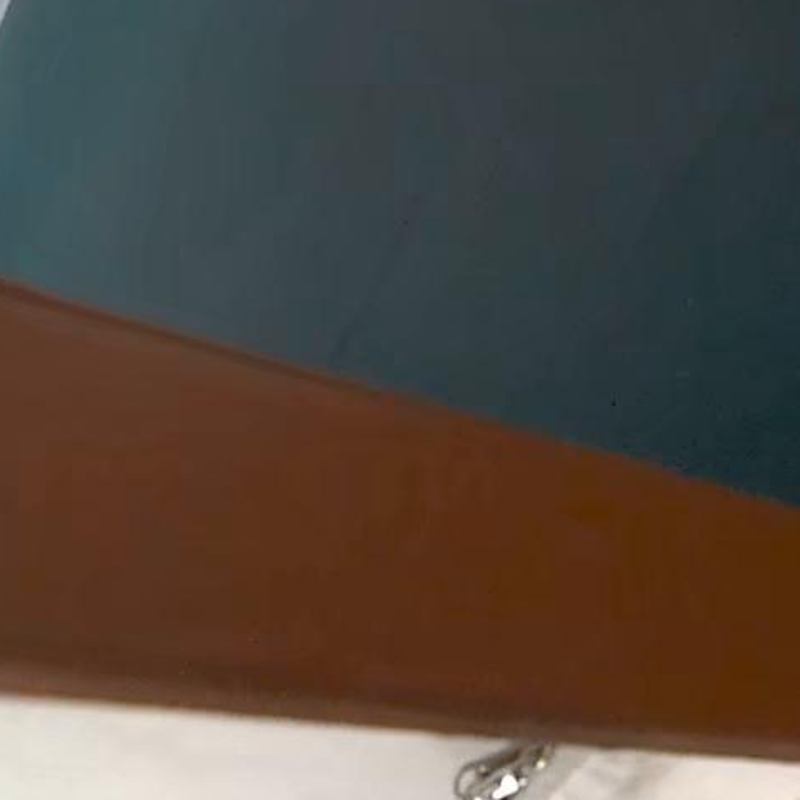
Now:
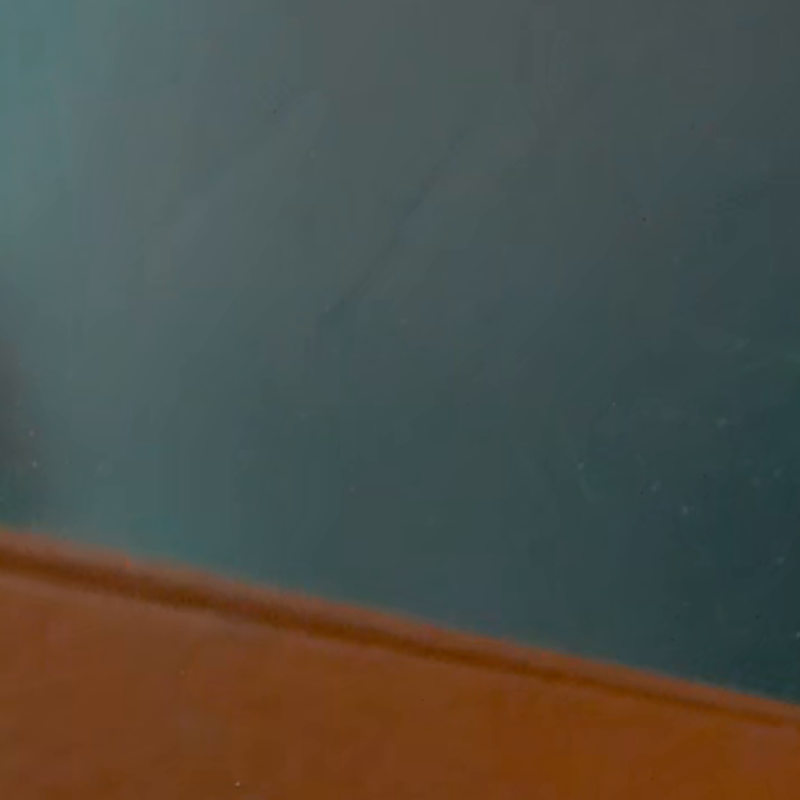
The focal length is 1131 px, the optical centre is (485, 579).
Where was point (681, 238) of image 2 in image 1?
[633, 219]
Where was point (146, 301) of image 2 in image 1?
hidden
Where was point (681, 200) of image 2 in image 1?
[629, 186]
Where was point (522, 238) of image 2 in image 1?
[499, 243]
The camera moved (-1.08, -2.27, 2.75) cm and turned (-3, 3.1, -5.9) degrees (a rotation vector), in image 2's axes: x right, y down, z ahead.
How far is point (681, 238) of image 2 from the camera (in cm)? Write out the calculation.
In image 1: (633, 219)
Lens distortion: small, but non-square pixels can throw off triangulation
Depth by eye ≈ 22.1 cm
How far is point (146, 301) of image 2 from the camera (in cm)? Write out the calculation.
In image 1: hidden, so can't triangulate
Depth by eye ≈ 35.2 cm
